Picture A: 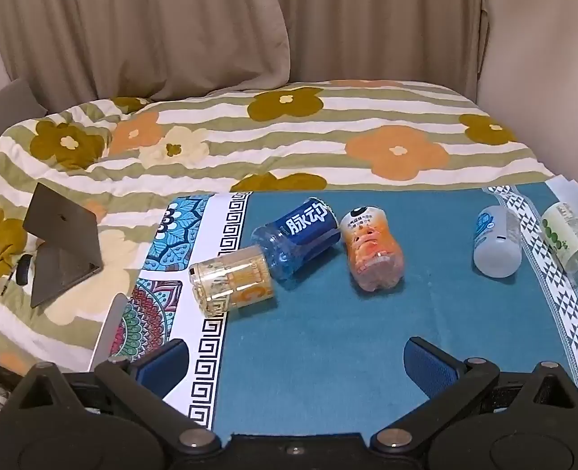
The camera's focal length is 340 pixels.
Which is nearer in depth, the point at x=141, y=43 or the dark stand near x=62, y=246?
The dark stand near x=62, y=246.

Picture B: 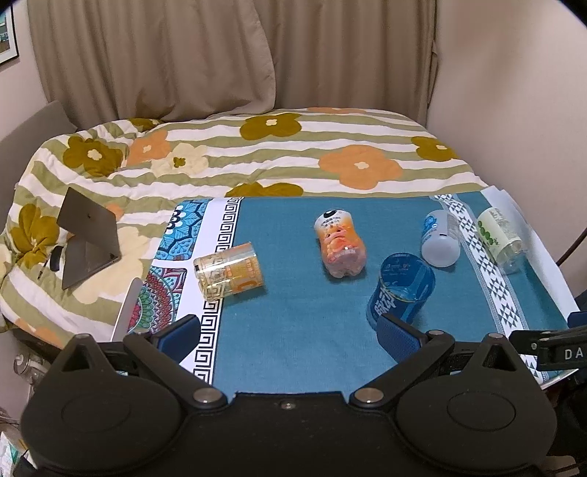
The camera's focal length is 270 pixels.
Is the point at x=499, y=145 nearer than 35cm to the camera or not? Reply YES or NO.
NO.

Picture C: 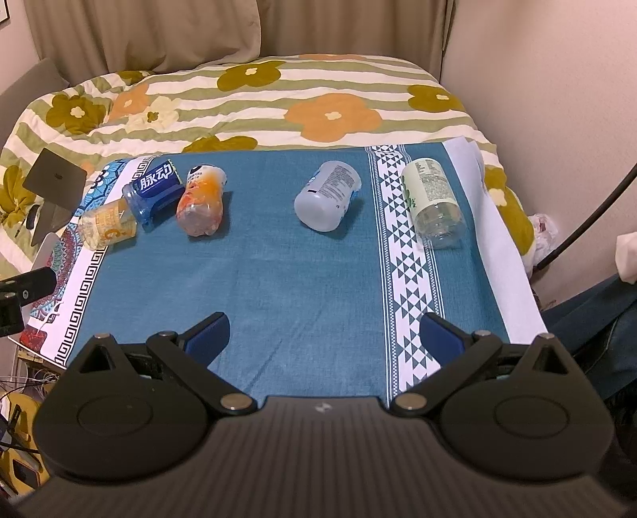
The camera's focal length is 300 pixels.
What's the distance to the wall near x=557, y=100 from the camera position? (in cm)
~55.3cm.

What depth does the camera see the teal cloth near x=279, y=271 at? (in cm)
~34.0cm.

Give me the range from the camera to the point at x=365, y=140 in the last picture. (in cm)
~77.0cm.

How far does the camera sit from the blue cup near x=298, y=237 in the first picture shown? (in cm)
~35.1cm.

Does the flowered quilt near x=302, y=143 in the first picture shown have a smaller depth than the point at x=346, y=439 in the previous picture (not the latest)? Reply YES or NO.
NO.

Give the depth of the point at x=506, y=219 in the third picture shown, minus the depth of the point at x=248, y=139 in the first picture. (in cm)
-45.9cm.

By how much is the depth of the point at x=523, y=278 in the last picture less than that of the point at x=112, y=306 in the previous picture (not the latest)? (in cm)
31.8cm.

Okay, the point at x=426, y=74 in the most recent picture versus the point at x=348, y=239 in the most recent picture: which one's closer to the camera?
The point at x=348, y=239 in the most recent picture.

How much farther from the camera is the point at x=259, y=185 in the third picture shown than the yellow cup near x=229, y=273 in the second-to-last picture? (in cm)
9.7cm.

